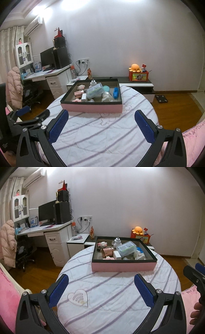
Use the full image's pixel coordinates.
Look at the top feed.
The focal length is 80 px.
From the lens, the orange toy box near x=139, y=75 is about 119.6 cm away.
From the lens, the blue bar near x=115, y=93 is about 41.7 cm away.
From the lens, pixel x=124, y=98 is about 40.0 cm away.
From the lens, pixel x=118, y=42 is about 118.3 cm away.
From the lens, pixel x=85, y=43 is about 128.2 cm away.
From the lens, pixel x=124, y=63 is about 135.8 cm away.
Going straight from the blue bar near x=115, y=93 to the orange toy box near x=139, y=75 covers 98.3 cm.
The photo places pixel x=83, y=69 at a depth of 153.2 cm.
